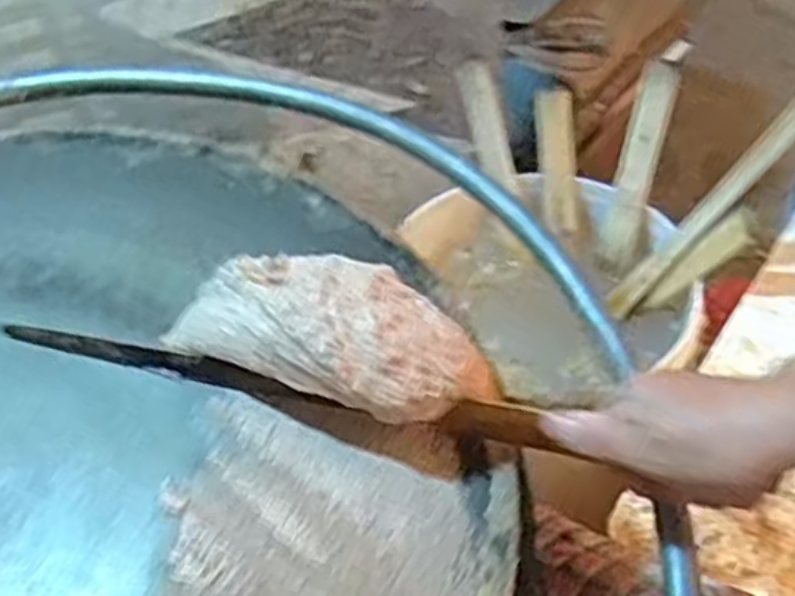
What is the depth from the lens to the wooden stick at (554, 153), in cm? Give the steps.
Edge pixels: (552, 88), (564, 238)
True size parallel to the image plane ≈ 14.3 cm
Size in the image = √((564 - 552)² + (238 - 88)²) = 150 px
Focal length ≈ 950 px
Depth = focal length × true size / size in the image = 950 × 14.3 / 150 = 90.6 cm
